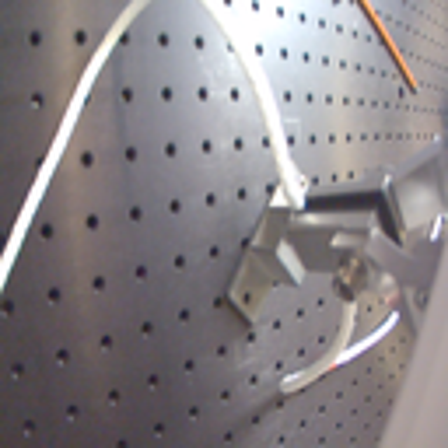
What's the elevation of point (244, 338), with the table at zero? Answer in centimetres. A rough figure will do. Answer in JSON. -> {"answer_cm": 0}
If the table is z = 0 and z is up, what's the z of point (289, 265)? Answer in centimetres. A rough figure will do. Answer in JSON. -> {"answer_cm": 3}
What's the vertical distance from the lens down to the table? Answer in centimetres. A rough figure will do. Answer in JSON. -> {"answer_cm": 19}
